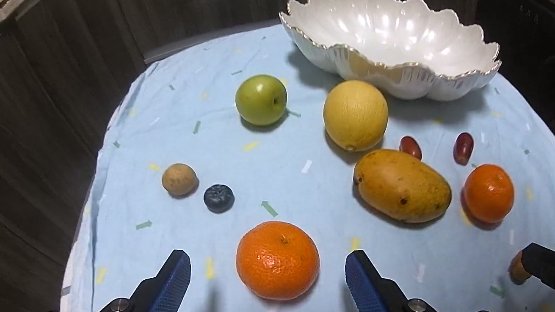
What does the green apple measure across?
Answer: Roughly 4.7 cm.
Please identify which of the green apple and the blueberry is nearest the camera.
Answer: The blueberry.
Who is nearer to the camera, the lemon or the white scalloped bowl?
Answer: The lemon.
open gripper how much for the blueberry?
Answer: Roughly 2.2 cm.
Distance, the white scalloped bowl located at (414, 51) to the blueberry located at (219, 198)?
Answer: Roughly 34.4 cm.
